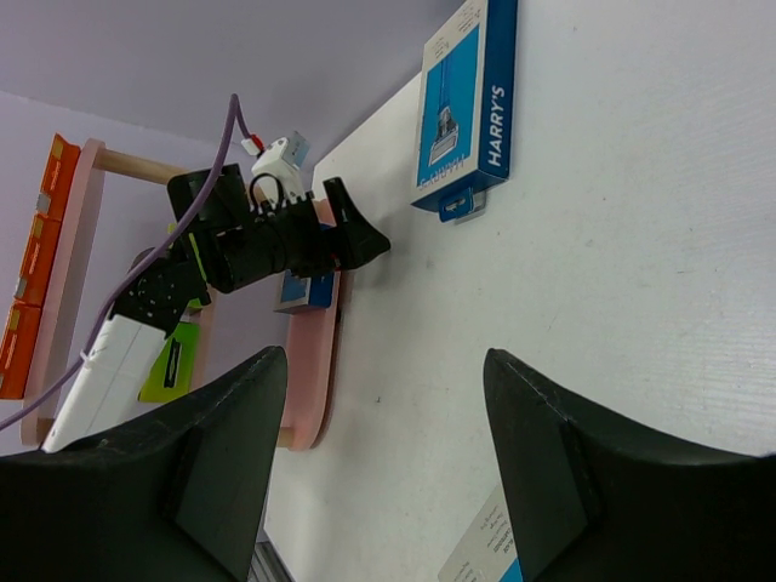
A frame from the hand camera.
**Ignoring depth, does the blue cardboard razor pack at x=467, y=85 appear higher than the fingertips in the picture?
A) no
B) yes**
B

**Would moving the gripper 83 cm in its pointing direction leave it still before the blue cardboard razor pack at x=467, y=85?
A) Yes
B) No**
B

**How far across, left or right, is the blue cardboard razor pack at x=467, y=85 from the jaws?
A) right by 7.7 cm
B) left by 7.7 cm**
A

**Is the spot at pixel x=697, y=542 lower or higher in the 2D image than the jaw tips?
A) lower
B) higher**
A

